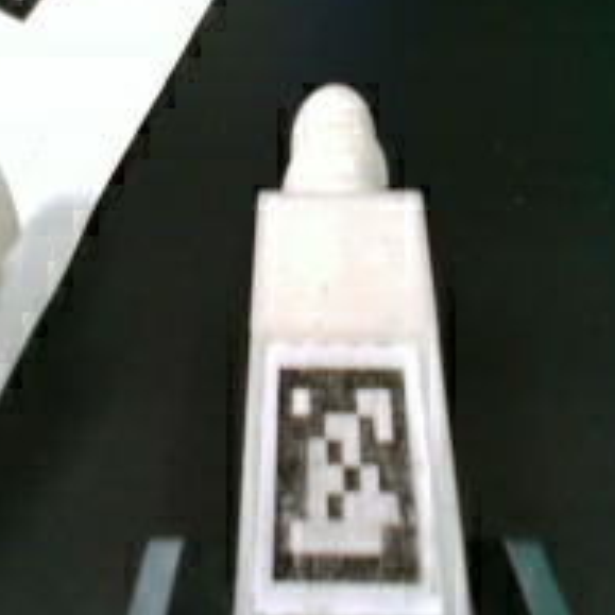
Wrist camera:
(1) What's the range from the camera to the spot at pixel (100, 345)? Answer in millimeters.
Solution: The range from the camera to the spot at pixel (100, 345) is 116mm.
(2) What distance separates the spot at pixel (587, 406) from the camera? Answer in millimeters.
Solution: The spot at pixel (587, 406) lies at roughly 118mm from the camera.
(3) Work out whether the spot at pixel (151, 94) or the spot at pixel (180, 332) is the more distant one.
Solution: Between the spot at pixel (151, 94) and the spot at pixel (180, 332), the more distant from the lens is the spot at pixel (151, 94).
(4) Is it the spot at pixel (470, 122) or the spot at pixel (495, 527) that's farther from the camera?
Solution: When the spot at pixel (470, 122) and the spot at pixel (495, 527) are compared by camera distance, the farther is the spot at pixel (470, 122).
